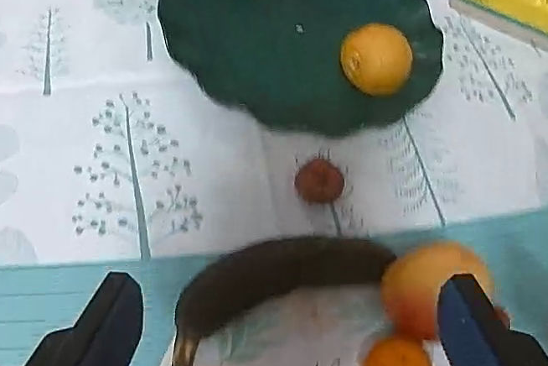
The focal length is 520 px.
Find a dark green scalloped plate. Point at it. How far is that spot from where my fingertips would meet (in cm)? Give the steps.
Where the fingertips would meet: pixel (282, 285), depth ≈ 13.1 cm
Dark green scalloped plate: pixel (261, 52), depth ≈ 40.7 cm
Ahead = object depth - fingertip depth = 40.7 - 13.1 = 27.6 cm
Right of the fingertips ≈ -1.8 cm
Down from the fingertips ≈ -11.3 cm
Total distance = sqrt(ahead^2 + right^2 + down^2) = sqrt(27.6^2 + (-1.8)^2 + (-11.3)^2) = 29.9 cm
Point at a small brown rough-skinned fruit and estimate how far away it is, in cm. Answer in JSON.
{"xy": [321, 181], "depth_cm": 32.9}
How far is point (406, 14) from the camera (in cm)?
45.4
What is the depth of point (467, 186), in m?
0.38
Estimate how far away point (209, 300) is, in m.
0.28
